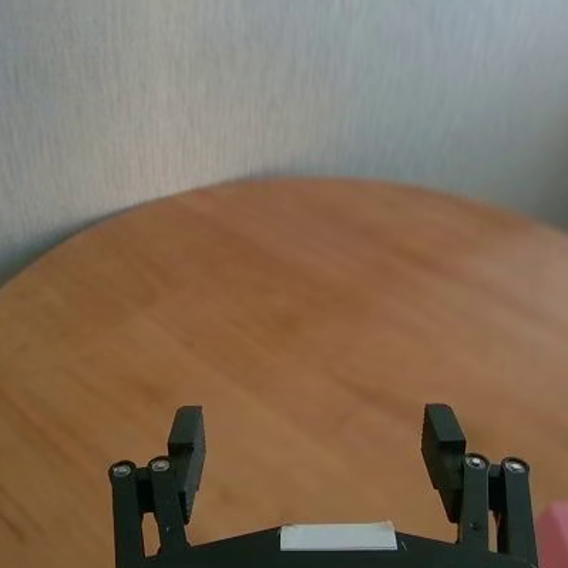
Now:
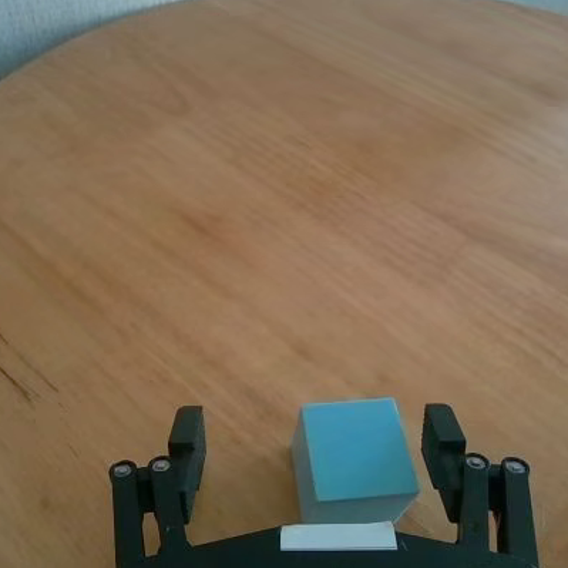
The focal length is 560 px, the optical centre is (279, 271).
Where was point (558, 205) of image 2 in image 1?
[435, 368]
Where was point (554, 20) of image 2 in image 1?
[453, 203]
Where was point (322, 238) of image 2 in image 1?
[248, 403]
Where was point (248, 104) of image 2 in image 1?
[201, 291]
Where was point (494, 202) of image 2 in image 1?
[385, 368]
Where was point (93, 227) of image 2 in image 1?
[76, 400]
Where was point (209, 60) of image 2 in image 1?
[174, 253]
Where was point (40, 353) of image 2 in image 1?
[33, 503]
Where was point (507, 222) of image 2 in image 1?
[393, 385]
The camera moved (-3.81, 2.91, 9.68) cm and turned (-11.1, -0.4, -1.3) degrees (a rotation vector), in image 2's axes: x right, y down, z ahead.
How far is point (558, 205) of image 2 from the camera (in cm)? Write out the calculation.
Match in image 1: (435, 368)
Lens distortion: small
With the camera's turn undone = (435, 368) rotated by (11.1, 0.4, 1.3) degrees = (436, 262)
Parallax in x = 436 - 558 = -122 px
Pixels from centre = 436 - 279 = 157 px
Depth = (focal length * move right - pixels from centre * move ahead) / parallax = (560 * (-3.81) - 157 * 9.68) / (-122) = (-2133.6 - 1519.76) / (-122) = -3653.36 / (-122) = 29.9 cm
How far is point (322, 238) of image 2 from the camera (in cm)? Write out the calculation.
Match in image 1: (248, 403)
Lens distortion: small
With the camera's turn undone = (248, 403) rotated by (11.1, 0.4, 1.3) degrees = (251, 291)
Parallax in x = 251 - 322 = -71 px
Pixels from centre = 251 - 279 = -28 px
Depth = (focal length * move right - pixels from centre * move ahead) / parallax = (560 * (-3.81) - (-28) * 9.68) / (-71) = (-2133.6 - (-271.04)) / (-71) = -1862.56 / (-71) = 26.2 cm
